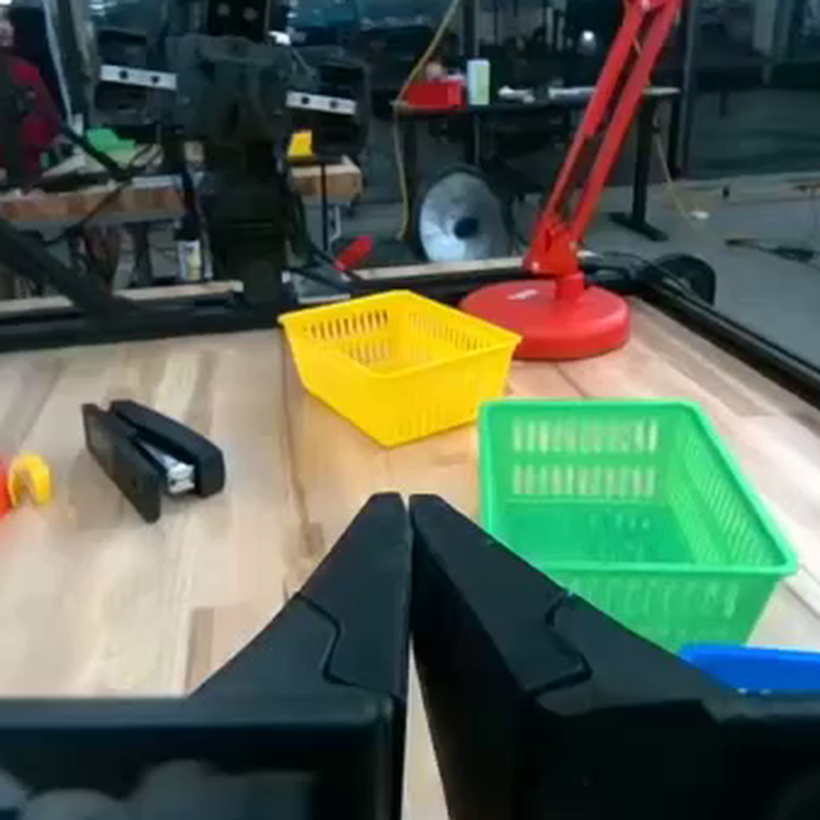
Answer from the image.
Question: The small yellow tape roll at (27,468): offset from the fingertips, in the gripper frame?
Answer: left by 201 mm, down by 146 mm, forward by 335 mm

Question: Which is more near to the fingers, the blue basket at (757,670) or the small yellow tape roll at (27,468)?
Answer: blue basket

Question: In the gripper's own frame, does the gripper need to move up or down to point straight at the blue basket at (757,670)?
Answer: down

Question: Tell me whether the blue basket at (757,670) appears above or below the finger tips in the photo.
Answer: below

